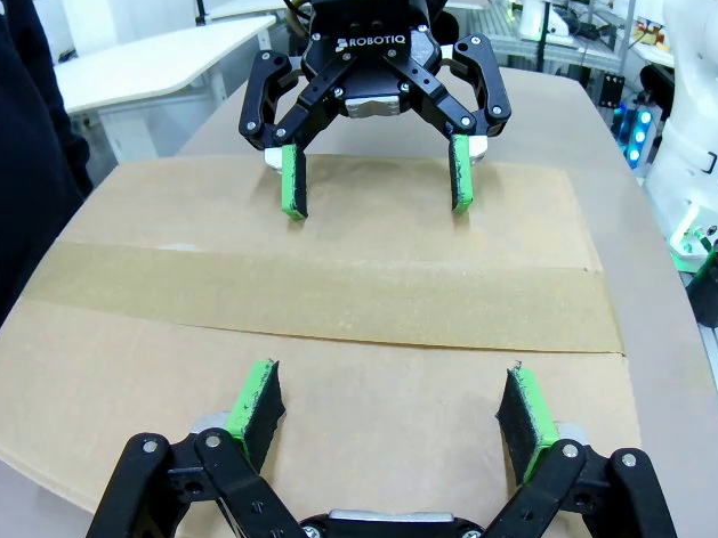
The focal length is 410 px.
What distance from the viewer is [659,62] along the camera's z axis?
1096 mm

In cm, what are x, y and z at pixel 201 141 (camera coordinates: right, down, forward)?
(-21.8, -17.7, 53.0)

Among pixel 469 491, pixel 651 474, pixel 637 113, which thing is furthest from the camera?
pixel 637 113

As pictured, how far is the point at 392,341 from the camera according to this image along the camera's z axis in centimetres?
17.5

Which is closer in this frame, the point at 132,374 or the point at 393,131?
the point at 132,374

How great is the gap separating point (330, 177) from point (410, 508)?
202mm

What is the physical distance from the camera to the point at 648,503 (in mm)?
68

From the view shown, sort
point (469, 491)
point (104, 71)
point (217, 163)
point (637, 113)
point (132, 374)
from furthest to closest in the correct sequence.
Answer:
1. point (637, 113)
2. point (104, 71)
3. point (217, 163)
4. point (132, 374)
5. point (469, 491)

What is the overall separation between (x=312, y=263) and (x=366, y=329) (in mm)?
51

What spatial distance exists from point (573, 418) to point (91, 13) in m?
2.06

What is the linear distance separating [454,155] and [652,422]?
232mm

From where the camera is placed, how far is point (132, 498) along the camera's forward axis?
7.3cm

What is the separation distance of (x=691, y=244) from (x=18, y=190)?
81.2 centimetres

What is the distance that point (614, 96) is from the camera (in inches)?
53.46

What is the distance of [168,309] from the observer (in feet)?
0.64

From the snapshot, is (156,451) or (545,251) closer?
(156,451)

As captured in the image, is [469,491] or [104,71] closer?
[469,491]

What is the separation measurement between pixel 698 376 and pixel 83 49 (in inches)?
87.60

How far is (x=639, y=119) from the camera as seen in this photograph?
1563 mm

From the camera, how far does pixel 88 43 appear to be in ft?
4.58

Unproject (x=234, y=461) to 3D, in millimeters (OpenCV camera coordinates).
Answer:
(-30, 46, 90)

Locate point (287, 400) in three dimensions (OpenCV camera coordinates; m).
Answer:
(-0.029, 0.053, 0.159)

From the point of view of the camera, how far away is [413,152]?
465mm
